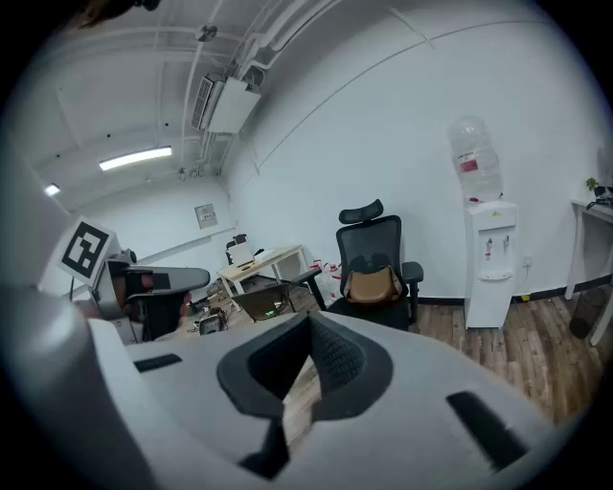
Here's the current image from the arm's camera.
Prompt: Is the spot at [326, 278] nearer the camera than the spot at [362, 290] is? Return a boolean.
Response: False

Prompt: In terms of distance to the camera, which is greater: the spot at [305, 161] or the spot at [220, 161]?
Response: The spot at [220, 161].

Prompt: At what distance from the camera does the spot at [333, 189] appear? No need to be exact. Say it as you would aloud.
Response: Five feet.

